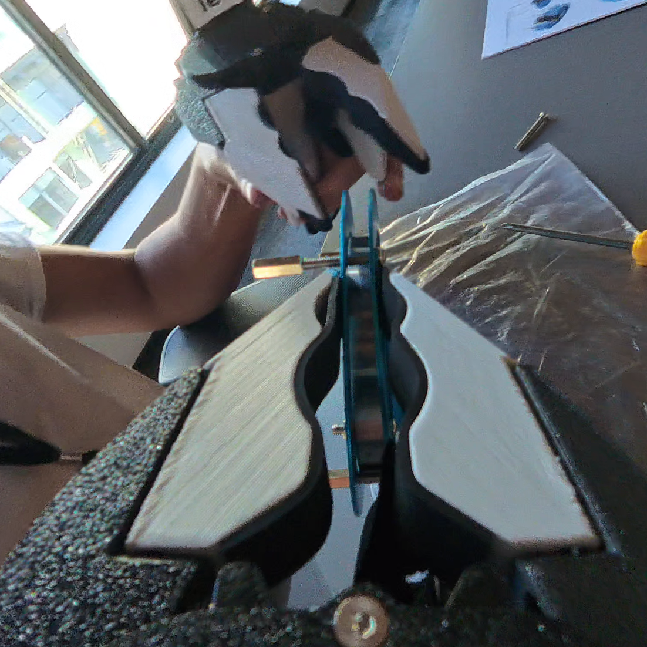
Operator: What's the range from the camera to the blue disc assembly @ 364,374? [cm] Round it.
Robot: The distance from the camera to the blue disc assembly @ 364,374 is 12 centimeters.
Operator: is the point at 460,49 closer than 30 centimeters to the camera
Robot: no
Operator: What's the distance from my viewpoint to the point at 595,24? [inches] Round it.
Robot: Seen from the camera, the point at 595,24 lies at a depth of 15 inches.
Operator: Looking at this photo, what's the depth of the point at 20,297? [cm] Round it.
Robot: The distance between the lens and the point at 20,297 is 41 centimeters.
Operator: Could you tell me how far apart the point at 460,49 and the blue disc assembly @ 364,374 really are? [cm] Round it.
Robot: Between the point at 460,49 and the blue disc assembly @ 364,374, the distance is 46 centimeters.
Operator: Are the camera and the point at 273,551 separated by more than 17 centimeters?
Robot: no
